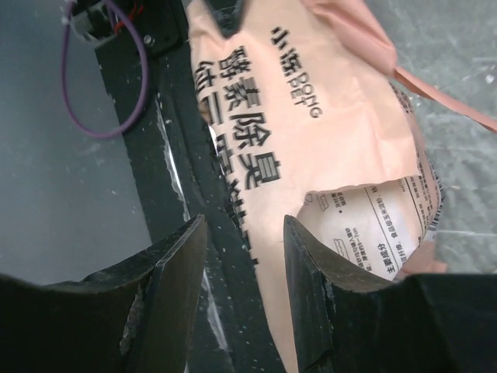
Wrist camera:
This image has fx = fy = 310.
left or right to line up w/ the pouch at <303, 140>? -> Right
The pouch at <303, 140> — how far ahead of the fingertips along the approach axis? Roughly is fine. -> About 6cm
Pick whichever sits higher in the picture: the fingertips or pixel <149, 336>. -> The fingertips
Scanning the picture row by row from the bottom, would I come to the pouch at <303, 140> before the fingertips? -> No
